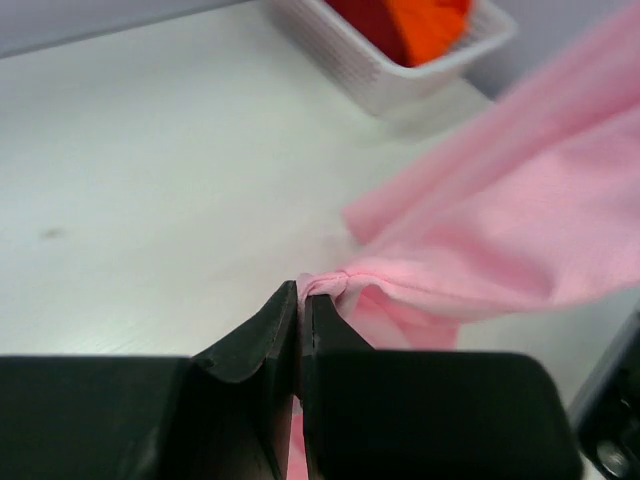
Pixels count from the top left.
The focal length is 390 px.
the point at (x=320, y=154) depth estimate (centimeters) ... 48.7
the point at (x=579, y=423) depth estimate (centimeters) ... 3.0
the point at (x=117, y=153) depth estimate (centimeters) ... 42.5
the point at (x=32, y=45) depth estimate (centimeters) ... 48.5
the point at (x=480, y=36) depth estimate (centimeters) ... 55.7
the point at (x=276, y=319) depth estimate (centimeters) ... 10.4
the point at (x=117, y=153) to the point at (x=480, y=36) straight line (centimeters) ... 51.4
